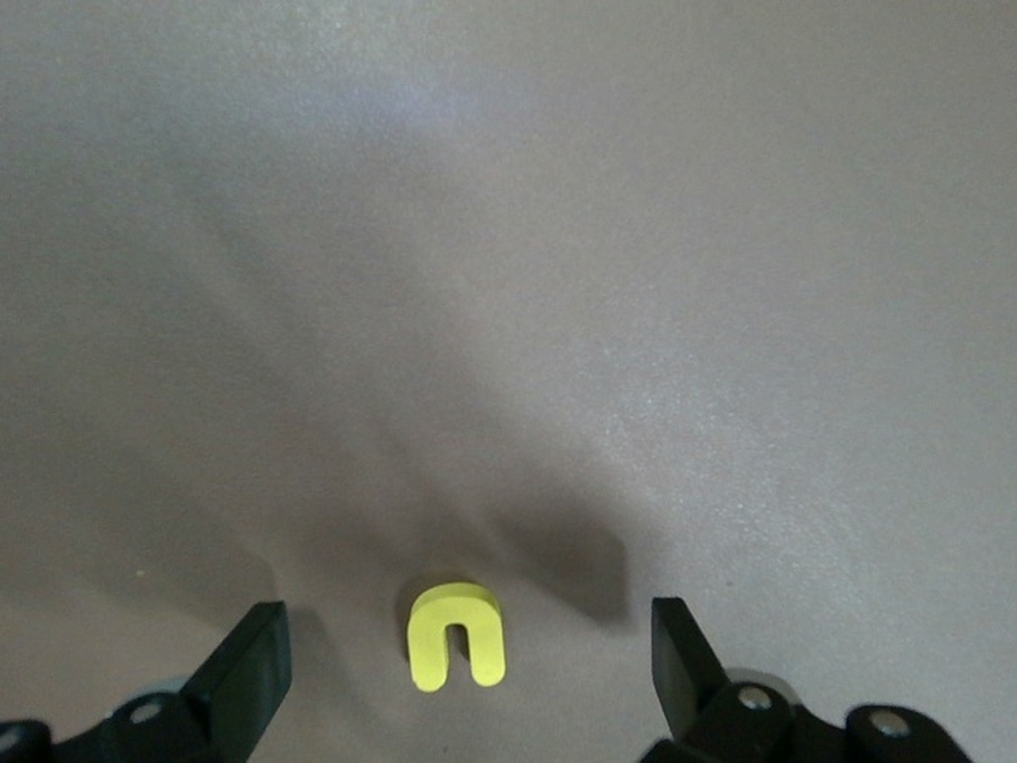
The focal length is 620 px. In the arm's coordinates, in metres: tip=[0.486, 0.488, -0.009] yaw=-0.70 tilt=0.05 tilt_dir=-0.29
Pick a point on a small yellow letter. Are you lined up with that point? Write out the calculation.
Small yellow letter: pixel (455, 609)
Going straight down, the gripper lands at: (471, 607)
Gap right in the picture ≈ -0.004 m
Gap up in the picture ≈ 0.006 m
Picture right, in the arm's axes = (cos(yaw), sin(yaw)) = (cos(-0.70), sin(-0.70)) = (0.765, -0.644)
Picture up, in the arm's axes = (-sin(yaw), cos(yaw)) = (0.644, 0.765)
Move = gap right × picture right + gap up × picture up = -0.004 × (0.765, -0.644) + 0.006 × (0.644, 0.765) = (0.001, 0.007) m
Target = tip + move = (0.486, 0.488) + (0.001, 0.007) = (0.487, 0.495) m
Length of the move = √(0.001² + 0.007²) = 0.007 m
Lined up (within 0.02 m)? 0.007 < 0.02, so yes
